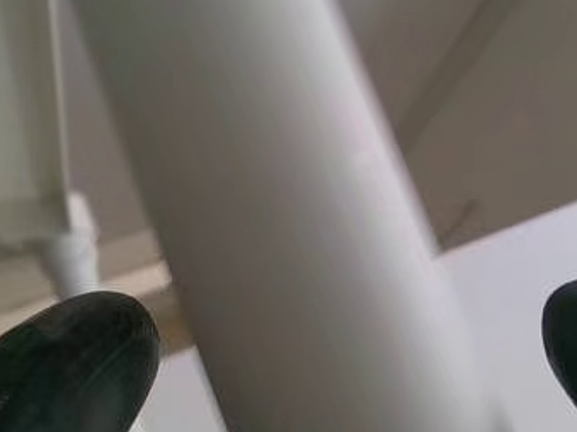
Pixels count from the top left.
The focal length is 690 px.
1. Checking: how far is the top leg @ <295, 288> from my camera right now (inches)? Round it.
3 in
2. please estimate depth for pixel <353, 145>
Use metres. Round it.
0.08 m
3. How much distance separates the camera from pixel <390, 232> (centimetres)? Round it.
8 cm
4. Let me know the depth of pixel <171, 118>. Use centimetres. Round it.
8 cm
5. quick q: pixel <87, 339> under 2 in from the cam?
nope
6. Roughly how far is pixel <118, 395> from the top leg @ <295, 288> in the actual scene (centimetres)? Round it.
3 cm
